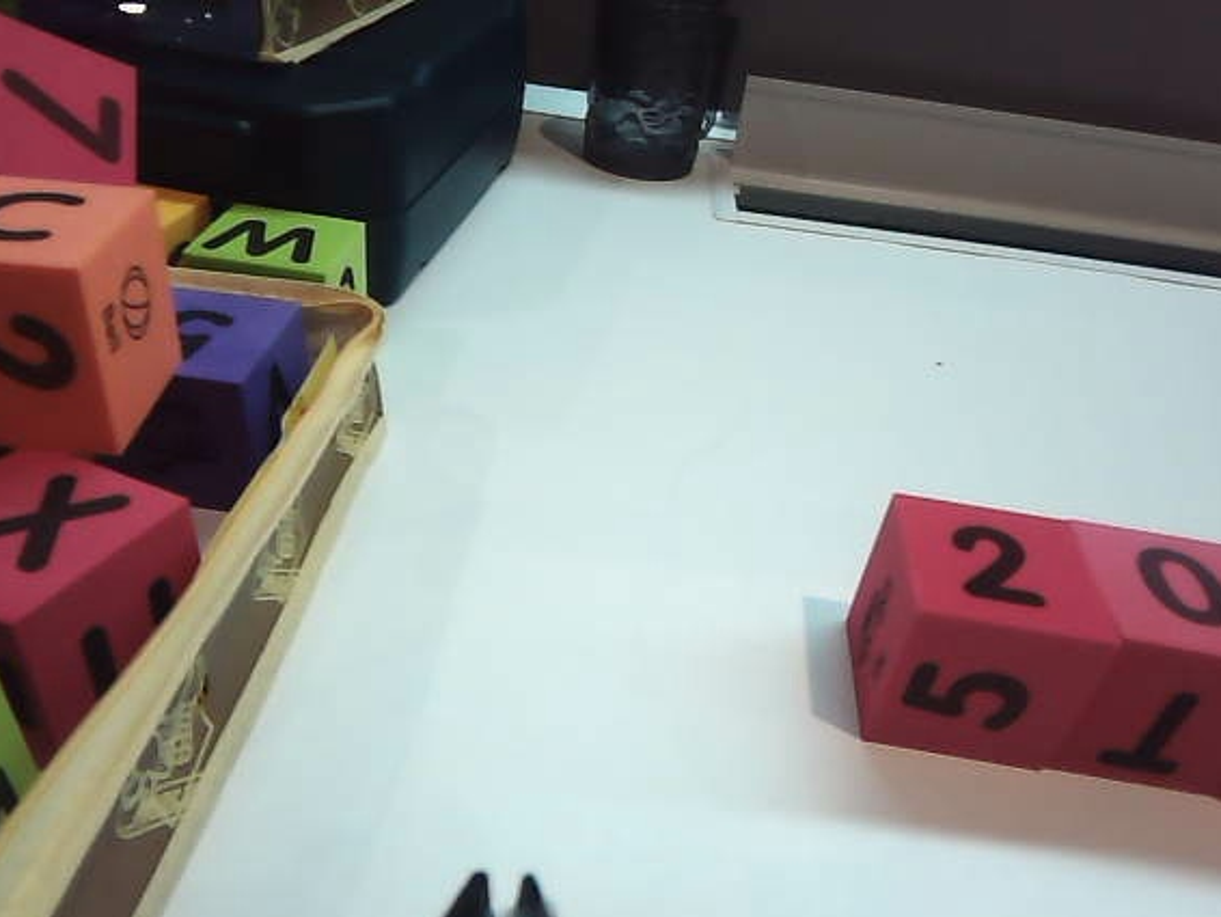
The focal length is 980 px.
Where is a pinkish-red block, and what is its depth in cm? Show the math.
Pixel: (1174, 717)
Edge pixels: (1158, 783), (1177, 538)
Apparent span = sqrt((1177 - 1158)^2 + (783 - 538)^2) = 246 px
True span ≈ 6.8 cm
Distance = focal length * true span / apparent span = 980 * 6.8 / 246 = 27.1 cm
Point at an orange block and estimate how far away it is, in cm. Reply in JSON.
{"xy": [33, 335], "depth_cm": 22.9}
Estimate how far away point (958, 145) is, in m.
0.649
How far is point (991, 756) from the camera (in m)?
0.271
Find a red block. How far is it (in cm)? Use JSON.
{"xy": [978, 624], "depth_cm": 24.4}
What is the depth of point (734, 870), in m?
0.236
